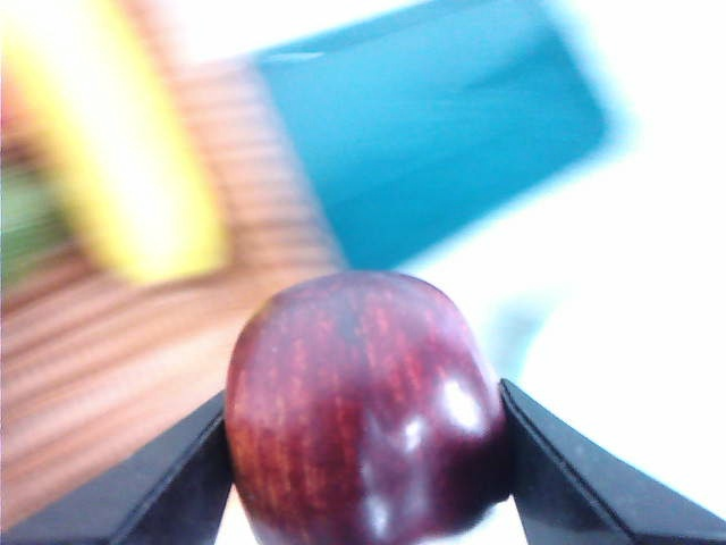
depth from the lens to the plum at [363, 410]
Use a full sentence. In camera coordinates, the plum at [363, 410] has a depth of 93mm.
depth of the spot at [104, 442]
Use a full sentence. In camera coordinates, the spot at [104, 442] has a depth of 249mm.
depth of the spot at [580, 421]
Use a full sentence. In camera coordinates, the spot at [580, 421] has a depth of 337mm.
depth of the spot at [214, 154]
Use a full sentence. In camera coordinates, the spot at [214, 154] has a depth of 250mm.
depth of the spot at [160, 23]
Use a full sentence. In camera coordinates, the spot at [160, 23] has a depth of 257mm.
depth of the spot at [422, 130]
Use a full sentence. In camera coordinates, the spot at [422, 130] has a depth of 344mm.
